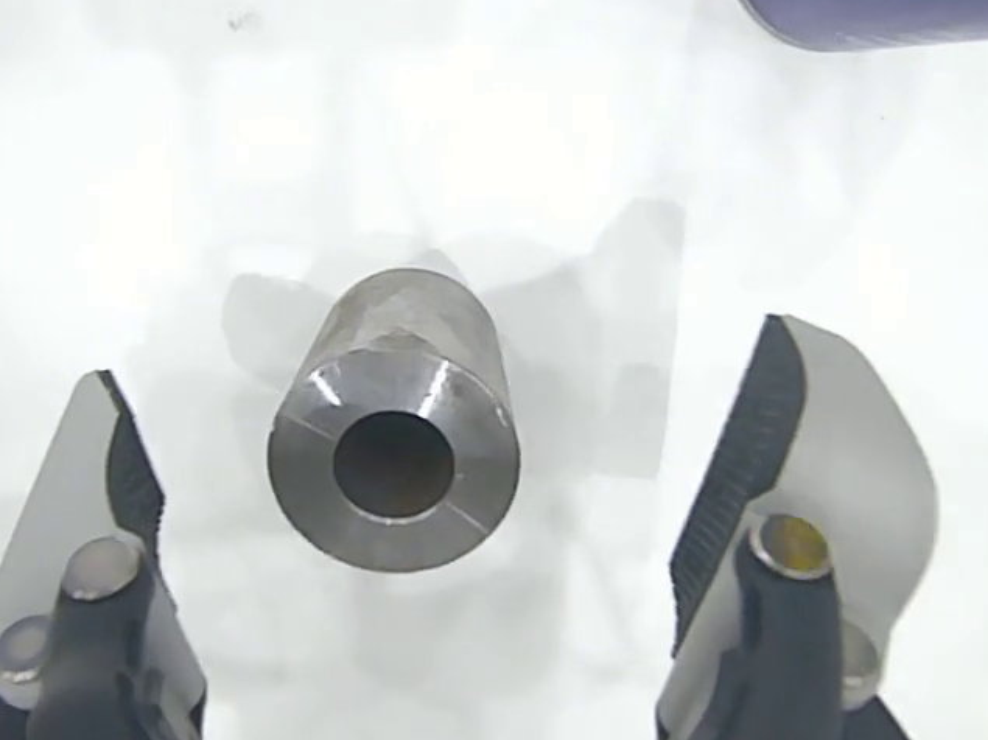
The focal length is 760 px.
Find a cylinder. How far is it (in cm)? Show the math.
Position in the image: (392, 457)
Edges: (267, 445), (507, 400)
Size in the image = √((507 - 267)² + (445 - 400)²) = 244 px
Actual size ≈ 3.7 cm
Depth = focal length × actual size / size in the image = 760 × 3.7 / 244 = 11.5 cm
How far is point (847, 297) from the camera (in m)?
0.158
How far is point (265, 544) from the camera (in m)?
0.179
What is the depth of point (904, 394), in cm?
16.5
